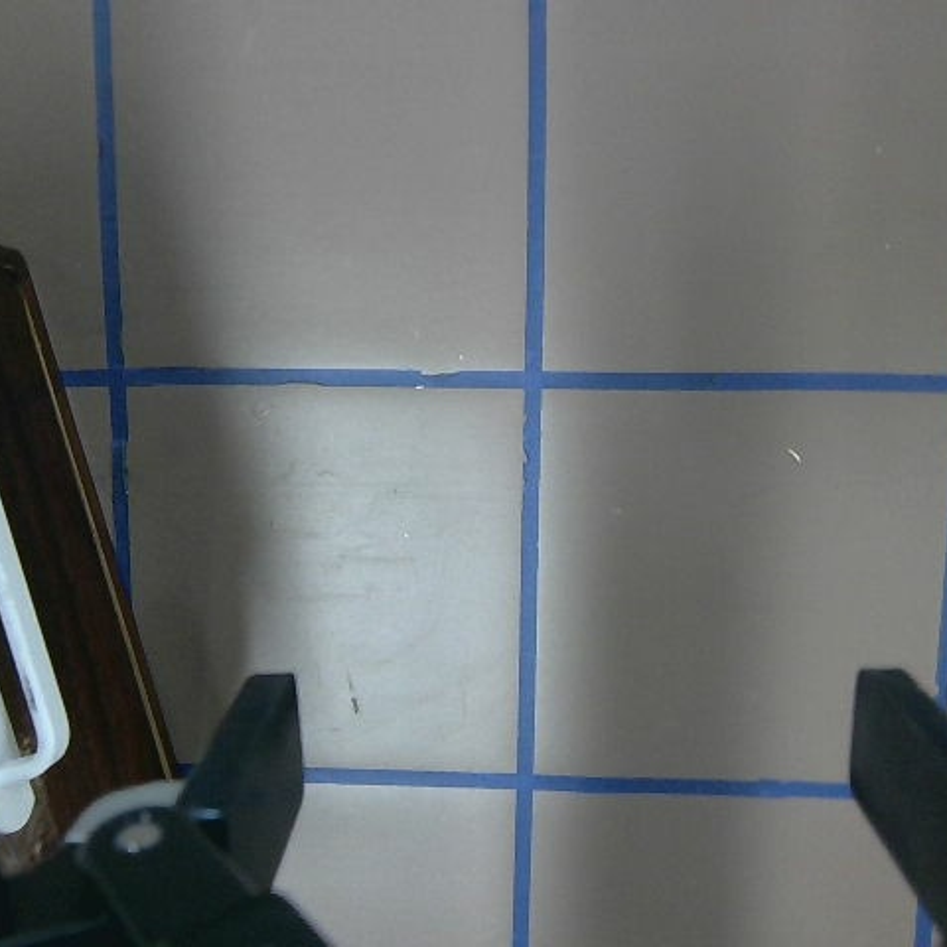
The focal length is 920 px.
The depth of the handle at 2,774 is 37 centimeters.
Aiming the tool tip at the handle at 2,774 without moving forward requires 22 centimeters left and 13 centimeters down.
